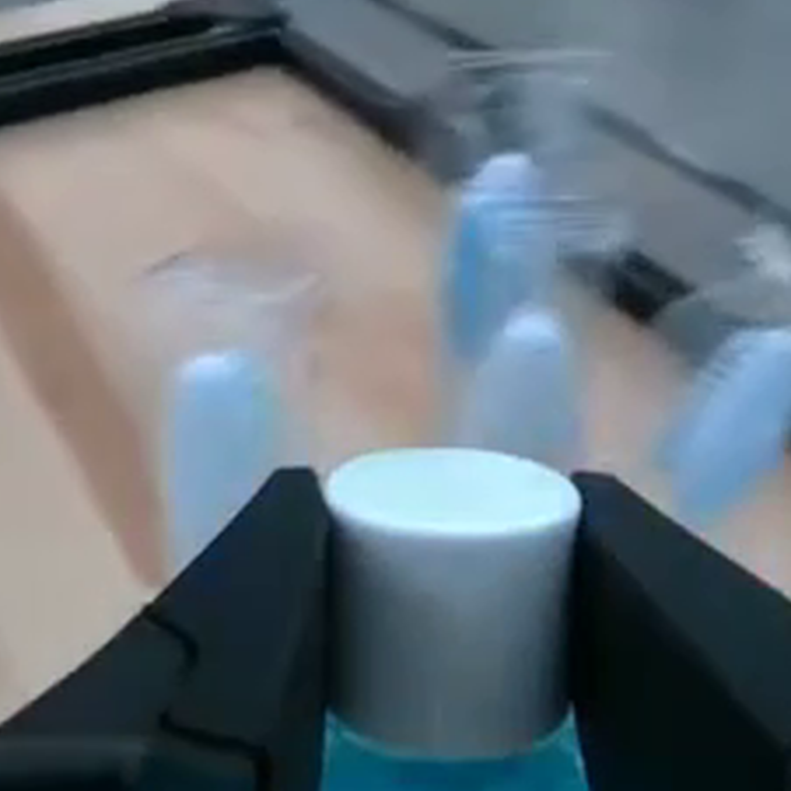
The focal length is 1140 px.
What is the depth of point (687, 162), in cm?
244.5
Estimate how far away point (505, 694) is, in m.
0.091
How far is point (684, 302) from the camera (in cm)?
45.3
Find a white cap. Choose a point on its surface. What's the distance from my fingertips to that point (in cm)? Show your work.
Where the fingertips would meet: at (445, 517), depth ≈ 10.9 cm
White cap: at (456, 516), depth ≈ 9.1 cm
Forward = object depth - fingertip depth = 9.1 - 10.9 = -1.8 cm
Right of the fingertips ≈ -0.1 cm
Down from the fingertips ≈ -0.3 cm
Total distance = √(forward² + right² + down²) = √((-1.8)² + (-0.1)² + (-0.3)²) = 1.8 cm
